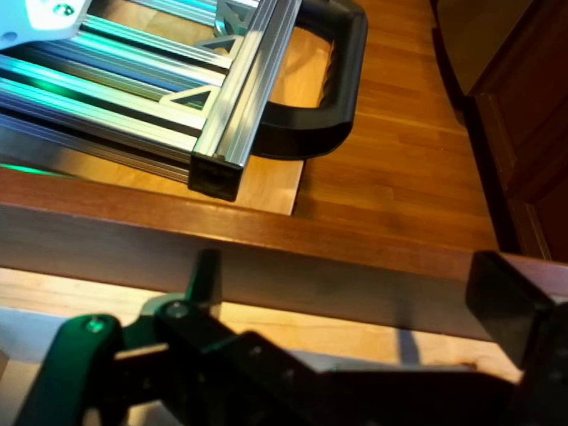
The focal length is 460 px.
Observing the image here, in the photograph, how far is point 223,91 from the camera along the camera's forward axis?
1.206 ft

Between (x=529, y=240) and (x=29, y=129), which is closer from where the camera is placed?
(x=29, y=129)

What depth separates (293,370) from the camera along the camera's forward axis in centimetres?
8.7

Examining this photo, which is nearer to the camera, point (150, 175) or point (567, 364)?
point (567, 364)

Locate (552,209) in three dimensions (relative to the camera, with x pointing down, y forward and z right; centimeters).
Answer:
(-1.0, 134.0, 75.2)

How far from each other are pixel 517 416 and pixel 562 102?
1.53m

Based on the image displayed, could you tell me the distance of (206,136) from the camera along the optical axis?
33.5cm

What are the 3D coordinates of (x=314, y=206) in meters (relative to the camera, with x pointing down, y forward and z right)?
(-0.019, 1.386, 0.089)

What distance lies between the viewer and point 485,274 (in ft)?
0.51

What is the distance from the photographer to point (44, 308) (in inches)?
7.14

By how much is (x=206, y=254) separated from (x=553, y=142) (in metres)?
1.47

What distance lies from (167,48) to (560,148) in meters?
1.28

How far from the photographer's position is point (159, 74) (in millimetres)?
374

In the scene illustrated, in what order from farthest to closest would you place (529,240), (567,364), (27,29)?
(529,240)
(27,29)
(567,364)

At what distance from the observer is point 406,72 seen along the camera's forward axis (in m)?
1.93

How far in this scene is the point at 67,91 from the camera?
1.143 feet

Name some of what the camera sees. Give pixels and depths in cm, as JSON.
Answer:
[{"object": "black handle", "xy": [347, 79], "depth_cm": 43.3}]

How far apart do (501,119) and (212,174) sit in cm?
156.3
